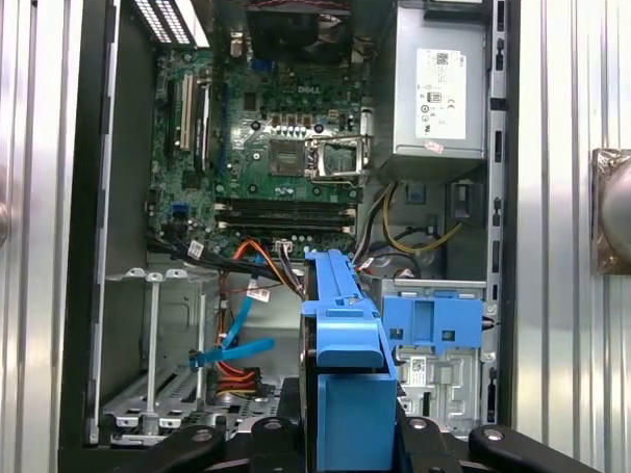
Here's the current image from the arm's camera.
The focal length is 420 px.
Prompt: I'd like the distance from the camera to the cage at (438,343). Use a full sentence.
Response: Measured from the camera, the cage at (438,343) is 13.1 in away.

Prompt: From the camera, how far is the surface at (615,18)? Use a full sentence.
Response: From the lens, the surface at (615,18) is about 21.0 in away.

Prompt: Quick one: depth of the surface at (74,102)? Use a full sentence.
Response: The distance between the lens and the surface at (74,102) is 19.7 in.

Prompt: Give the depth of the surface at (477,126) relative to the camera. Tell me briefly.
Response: The surface at (477,126) sits 13.9 in from the camera.

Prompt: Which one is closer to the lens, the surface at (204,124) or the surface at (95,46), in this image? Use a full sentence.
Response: Between the surface at (95,46) and the surface at (204,124), the nearer to the camera turns out to be the surface at (95,46).

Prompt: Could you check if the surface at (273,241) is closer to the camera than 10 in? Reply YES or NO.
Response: NO

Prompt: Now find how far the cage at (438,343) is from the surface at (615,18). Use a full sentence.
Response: The surface at (615,18) and the cage at (438,343) are 20.1 in apart.

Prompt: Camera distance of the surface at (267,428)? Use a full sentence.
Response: The surface at (267,428) appears at a camera distance of 4.4 in.

